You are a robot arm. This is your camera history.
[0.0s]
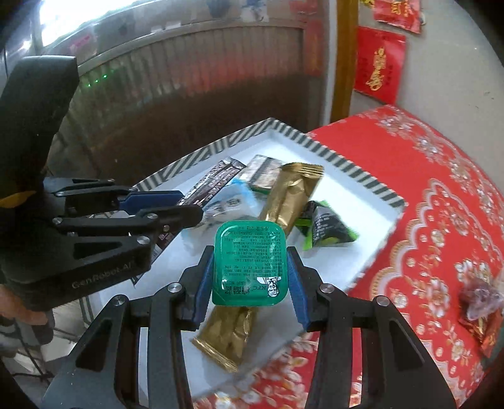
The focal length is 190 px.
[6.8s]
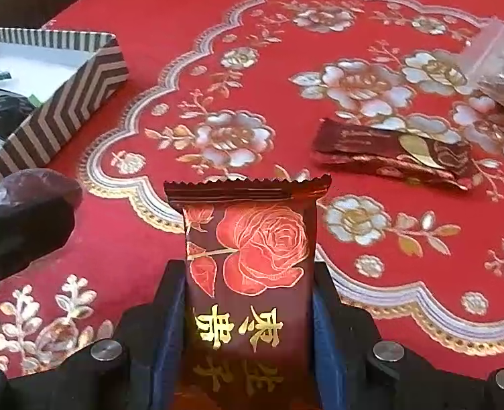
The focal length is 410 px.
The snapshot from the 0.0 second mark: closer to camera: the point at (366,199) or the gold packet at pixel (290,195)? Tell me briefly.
The gold packet at pixel (290,195) sits closer.
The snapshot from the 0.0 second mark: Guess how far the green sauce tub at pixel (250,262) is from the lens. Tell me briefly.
10.9 cm or so.
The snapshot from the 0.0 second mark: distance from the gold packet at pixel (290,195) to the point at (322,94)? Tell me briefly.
Best guess: 60.5 cm.
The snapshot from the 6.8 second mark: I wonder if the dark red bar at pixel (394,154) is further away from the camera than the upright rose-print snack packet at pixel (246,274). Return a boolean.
true
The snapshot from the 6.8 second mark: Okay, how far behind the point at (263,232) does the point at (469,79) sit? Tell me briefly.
Something like 9.0 cm.
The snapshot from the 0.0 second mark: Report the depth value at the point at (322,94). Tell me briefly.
56.7 cm or so.
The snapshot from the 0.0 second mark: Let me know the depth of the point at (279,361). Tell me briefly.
Depth: 11.6 cm.
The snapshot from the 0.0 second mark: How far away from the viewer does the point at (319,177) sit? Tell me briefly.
Estimated at 15.0 cm.
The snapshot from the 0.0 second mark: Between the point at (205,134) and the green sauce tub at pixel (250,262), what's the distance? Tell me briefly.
Best guess: 40.5 cm.
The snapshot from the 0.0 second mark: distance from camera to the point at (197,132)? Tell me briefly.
It's roughly 42.5 cm from the lens.
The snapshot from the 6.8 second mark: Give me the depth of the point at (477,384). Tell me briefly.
7.1 cm or so.
